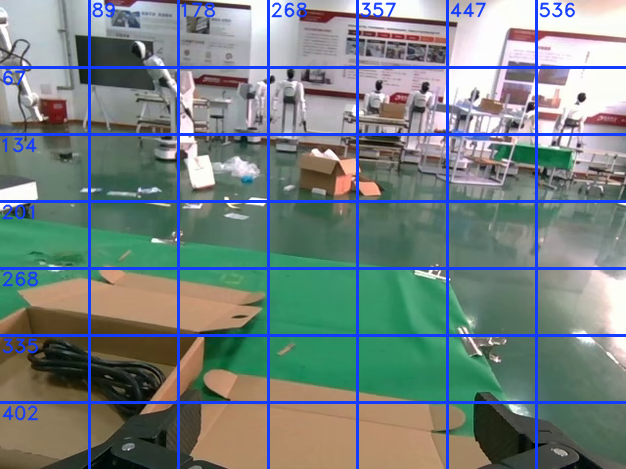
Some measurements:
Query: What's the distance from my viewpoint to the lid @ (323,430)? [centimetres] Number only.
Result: 40
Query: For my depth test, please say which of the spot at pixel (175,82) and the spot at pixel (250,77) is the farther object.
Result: spot at pixel (250,77)
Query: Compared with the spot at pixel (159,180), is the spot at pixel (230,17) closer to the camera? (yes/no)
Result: no
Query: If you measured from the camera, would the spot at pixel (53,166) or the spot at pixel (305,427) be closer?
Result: spot at pixel (305,427)
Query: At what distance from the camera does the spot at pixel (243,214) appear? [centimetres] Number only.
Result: 351
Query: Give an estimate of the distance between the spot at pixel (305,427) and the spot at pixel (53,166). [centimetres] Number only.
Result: 509
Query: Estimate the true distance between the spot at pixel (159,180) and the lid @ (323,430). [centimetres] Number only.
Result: 440
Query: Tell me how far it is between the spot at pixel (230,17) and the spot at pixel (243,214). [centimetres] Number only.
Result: 430
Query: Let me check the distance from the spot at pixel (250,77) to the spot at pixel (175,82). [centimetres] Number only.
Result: 175
